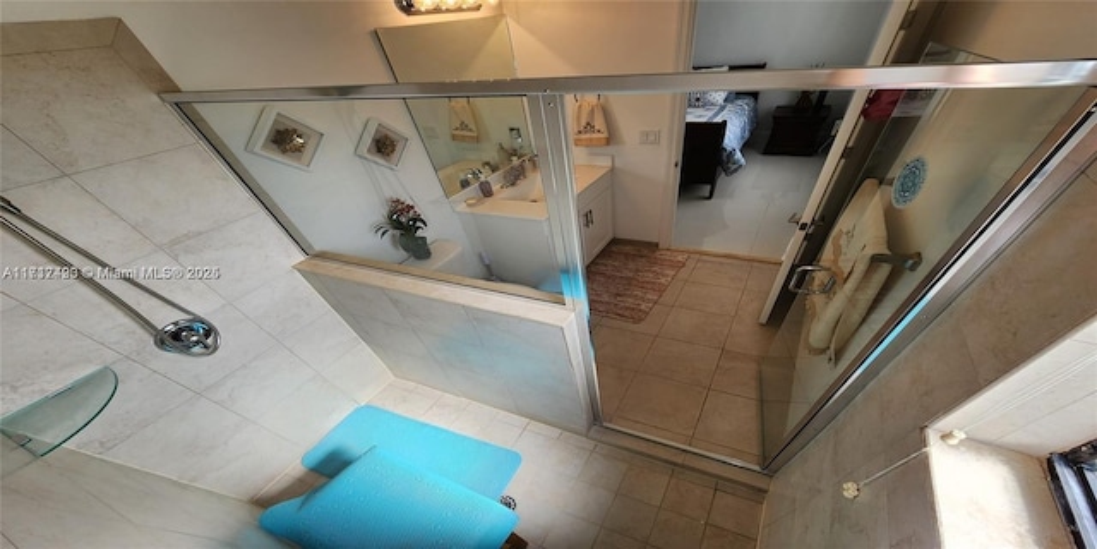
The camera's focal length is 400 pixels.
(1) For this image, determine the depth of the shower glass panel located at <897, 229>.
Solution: 1.43 m
